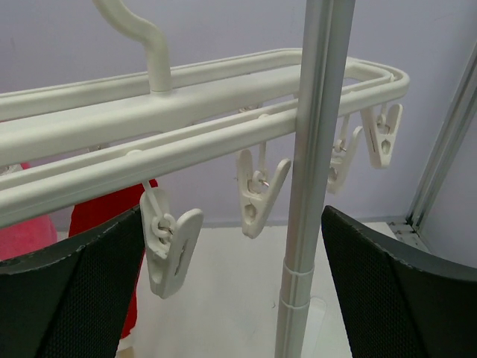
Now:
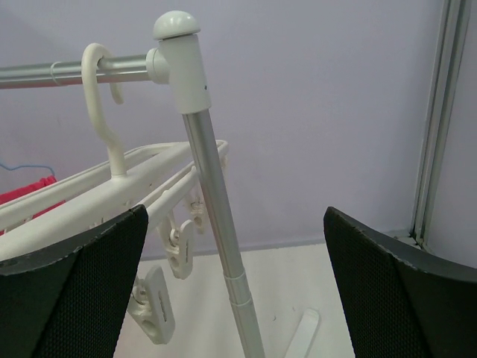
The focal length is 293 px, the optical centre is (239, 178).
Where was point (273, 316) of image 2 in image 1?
[272, 303]
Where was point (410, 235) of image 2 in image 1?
[406, 222]
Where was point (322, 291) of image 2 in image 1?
[324, 277]
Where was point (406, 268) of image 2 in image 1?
on the gripper
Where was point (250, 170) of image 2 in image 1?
hidden
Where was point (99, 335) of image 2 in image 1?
on the gripper
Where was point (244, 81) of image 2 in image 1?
[267, 27]
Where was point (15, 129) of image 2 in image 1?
out of view
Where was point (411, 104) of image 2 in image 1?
[441, 83]
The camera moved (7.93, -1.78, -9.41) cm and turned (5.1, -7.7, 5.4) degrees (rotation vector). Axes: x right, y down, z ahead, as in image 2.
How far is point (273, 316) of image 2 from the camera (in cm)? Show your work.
Same point in image 1: (272, 303)
Lens distortion: small
Without the rotation = (272, 303) rotated by (-5.1, 7.7, -5.4) degrees = (329, 333)
Shift in x = 329 − 273 = 56 px
Pixels from centre = 329 − 239 = 90 px
Depth = (focal length × move right − pixels from centre × move ahead) ÷ shift = (293 × 7.93 − 90 × (-9.41)) ÷ 56 = (2323.49 − (-846.9)) ÷ 56 = 3170.39 ÷ 56 = 56.6 cm
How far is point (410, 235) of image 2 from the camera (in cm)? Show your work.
Same point in image 1: (406, 222)
Lens distortion: small
Without the rotation = (406, 222) rotated by (-5.1, 7.7, -5.4) degrees = (471, 235)
Shift in x = 471 − 410 = 61 px
Pixels from centre = 471 − 239 = 232 px
Depth = (focal length × move right − pixels from centre × move ahead) ÷ shift = (293 × 7.93 − 232 × (-9.41)) ÷ 61 = (2323.49 − (-2183.12)) ÷ 61 = 4506.61 ÷ 61 = 73.9 cm
